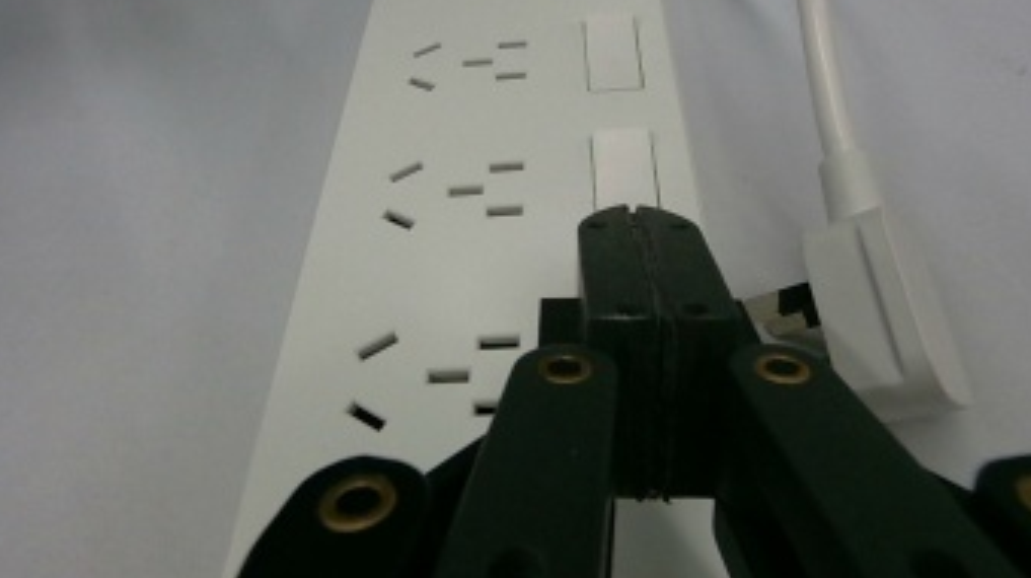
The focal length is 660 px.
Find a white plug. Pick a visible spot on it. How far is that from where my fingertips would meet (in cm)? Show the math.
Where the fingertips would meet: pixel (625, 257), depth ~ 11.2 cm
White plug: pixel (889, 345), depth ~ 10.9 cm
Ahead = object depth - fingertip depth = 10.9 - 11.2 = -0.3 cm
Right of the fingertips ~ 4.3 cm
Down from the fingertips ~ 1.4 cm
Distance = sqrt(ahead**2 + right**2 + down**2) = sqrt((-0.3)**2 + 4.3**2 + 1.4**2) = 4.5 cm
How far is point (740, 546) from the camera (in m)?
0.069
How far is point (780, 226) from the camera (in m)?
0.164
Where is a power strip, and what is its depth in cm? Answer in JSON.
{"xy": [509, 132], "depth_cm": 15.6}
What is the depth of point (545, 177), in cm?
14.7
